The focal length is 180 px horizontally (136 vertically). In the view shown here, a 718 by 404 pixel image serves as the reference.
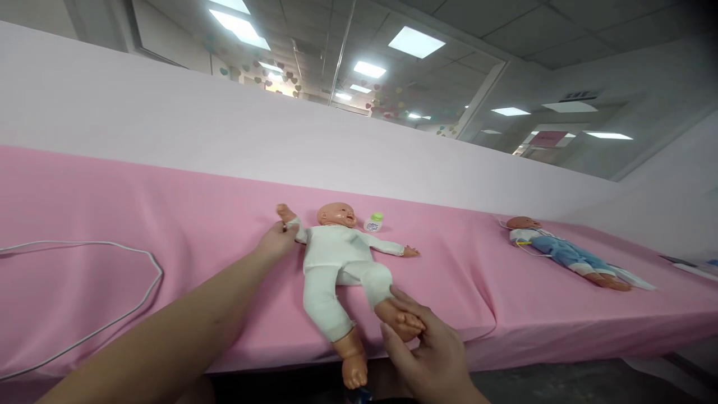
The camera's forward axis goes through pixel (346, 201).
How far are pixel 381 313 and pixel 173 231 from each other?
21.36 inches

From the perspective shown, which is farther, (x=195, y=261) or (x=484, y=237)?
(x=484, y=237)

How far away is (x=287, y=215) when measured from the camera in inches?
17.56

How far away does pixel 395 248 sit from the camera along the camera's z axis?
1.685 feet

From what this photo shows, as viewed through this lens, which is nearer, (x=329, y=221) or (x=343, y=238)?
(x=343, y=238)

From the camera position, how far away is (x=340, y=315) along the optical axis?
286 millimetres

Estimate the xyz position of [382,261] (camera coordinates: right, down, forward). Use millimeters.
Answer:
(100, 221, 499)

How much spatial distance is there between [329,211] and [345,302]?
29.0 centimetres

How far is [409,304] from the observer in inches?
9.73

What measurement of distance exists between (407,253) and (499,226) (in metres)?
0.862

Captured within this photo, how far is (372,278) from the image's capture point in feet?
0.989

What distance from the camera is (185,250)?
1.317ft

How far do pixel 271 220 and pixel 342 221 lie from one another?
23.7cm

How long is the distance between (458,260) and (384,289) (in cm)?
41.3

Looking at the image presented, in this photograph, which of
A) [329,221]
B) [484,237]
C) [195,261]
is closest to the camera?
[195,261]

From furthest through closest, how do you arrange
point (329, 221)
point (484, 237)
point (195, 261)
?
point (484, 237)
point (329, 221)
point (195, 261)

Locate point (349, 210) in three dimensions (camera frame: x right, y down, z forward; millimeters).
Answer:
(6, 35, 546)

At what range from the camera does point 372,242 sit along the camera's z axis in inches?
19.96

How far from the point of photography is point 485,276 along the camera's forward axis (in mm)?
525

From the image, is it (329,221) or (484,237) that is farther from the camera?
(484,237)

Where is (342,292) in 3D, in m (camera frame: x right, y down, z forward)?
(-0.009, 0.257, 0.381)

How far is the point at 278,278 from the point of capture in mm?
356

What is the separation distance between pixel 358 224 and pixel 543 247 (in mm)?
903
